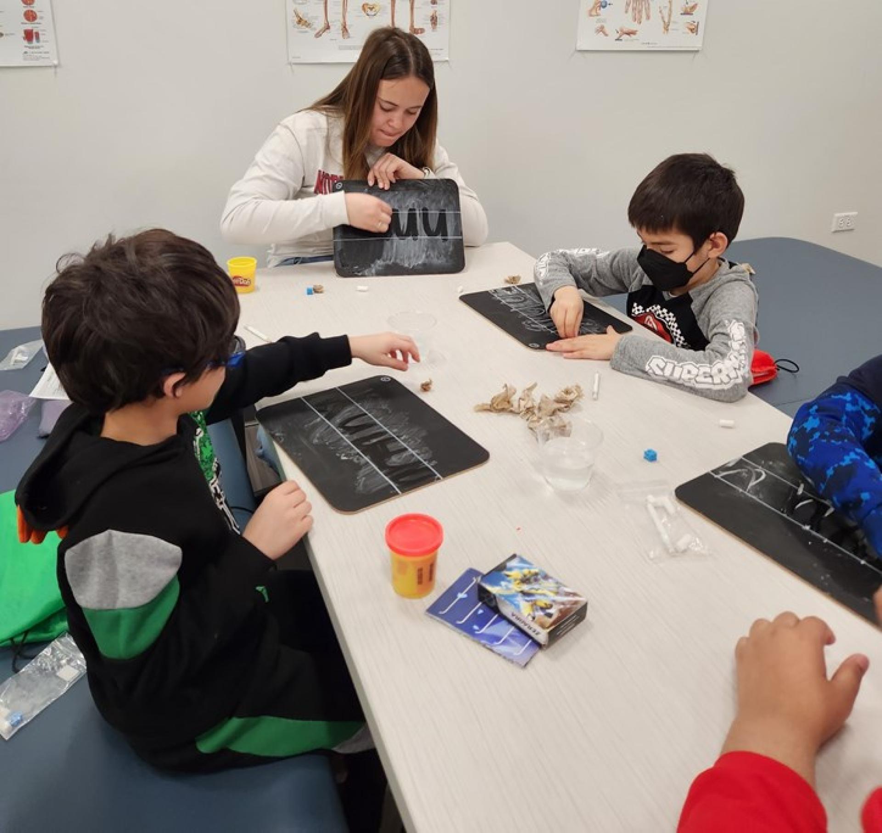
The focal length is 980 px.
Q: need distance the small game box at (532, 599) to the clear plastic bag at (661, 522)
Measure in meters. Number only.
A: 0.216
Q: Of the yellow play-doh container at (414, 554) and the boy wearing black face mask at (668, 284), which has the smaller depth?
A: yellow play-doh container
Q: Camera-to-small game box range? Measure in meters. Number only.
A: 0.973
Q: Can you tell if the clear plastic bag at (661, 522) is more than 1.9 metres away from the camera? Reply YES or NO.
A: NO.
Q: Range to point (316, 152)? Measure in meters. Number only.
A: 1.935
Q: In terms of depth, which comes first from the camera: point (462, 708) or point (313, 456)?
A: point (462, 708)
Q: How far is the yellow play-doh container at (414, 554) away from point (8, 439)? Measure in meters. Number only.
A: 0.860
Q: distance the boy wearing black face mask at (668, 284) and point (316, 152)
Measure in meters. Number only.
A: 0.763
